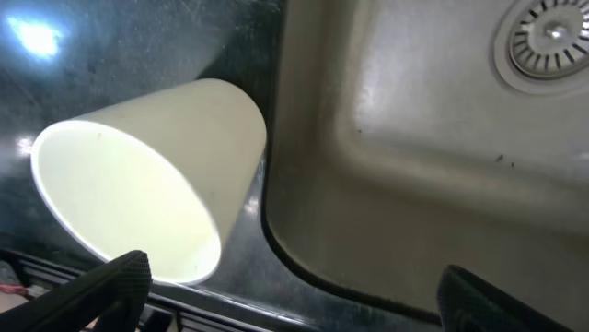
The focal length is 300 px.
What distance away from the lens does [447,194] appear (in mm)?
356

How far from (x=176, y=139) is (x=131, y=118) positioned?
1.7cm

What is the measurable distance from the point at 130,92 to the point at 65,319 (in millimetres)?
152

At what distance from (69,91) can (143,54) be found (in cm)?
6.8

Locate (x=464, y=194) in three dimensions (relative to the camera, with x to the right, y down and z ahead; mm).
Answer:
(201, 29, 352)

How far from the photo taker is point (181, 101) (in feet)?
0.424

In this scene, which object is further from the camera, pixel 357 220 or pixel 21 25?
pixel 357 220

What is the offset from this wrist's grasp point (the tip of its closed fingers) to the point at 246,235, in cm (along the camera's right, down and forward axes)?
(-3.7, 1.8, 13.9)

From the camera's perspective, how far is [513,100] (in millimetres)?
303

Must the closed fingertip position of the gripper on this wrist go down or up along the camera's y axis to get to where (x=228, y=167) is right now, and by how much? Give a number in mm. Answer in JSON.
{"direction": "up", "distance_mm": 35}

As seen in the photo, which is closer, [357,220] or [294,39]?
[294,39]

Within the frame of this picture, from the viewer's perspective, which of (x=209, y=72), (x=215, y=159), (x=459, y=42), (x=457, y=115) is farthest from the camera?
(x=457, y=115)

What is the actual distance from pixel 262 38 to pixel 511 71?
0.885ft

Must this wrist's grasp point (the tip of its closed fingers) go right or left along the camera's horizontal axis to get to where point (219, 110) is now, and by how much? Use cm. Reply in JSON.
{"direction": "left", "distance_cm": 3.4}

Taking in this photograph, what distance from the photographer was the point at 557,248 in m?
0.327

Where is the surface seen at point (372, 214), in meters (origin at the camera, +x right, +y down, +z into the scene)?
(0.086, 0.049, 0.326)

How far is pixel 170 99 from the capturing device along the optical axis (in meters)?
0.129

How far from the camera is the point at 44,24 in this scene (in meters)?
0.172

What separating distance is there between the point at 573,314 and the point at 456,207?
0.448 feet

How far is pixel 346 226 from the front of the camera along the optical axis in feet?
1.003

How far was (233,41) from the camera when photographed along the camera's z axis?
0.153 m

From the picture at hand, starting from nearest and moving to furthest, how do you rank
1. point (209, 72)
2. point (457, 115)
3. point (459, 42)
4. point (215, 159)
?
1. point (215, 159)
2. point (209, 72)
3. point (459, 42)
4. point (457, 115)

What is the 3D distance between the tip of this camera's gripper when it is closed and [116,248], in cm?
8.4

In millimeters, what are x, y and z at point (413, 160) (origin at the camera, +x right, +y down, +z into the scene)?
(143, -10, 356)

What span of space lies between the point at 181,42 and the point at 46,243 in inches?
12.06

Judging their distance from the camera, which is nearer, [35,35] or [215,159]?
[215,159]

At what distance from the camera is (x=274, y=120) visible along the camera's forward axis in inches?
6.74
